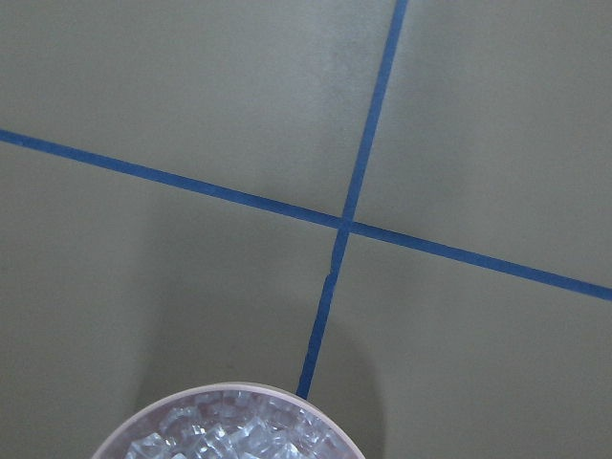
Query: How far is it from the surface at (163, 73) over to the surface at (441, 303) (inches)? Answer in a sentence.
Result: In the real scene, the surface at (163, 73) and the surface at (441, 303) are separated by 12.0 inches, point to point.
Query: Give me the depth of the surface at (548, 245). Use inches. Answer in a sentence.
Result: Relative to the camera, the surface at (548, 245) sits at a depth of 14.6 inches.
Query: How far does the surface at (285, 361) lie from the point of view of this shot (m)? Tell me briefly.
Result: The surface at (285, 361) is at a depth of 0.358 meters.
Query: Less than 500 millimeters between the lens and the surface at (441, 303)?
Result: yes
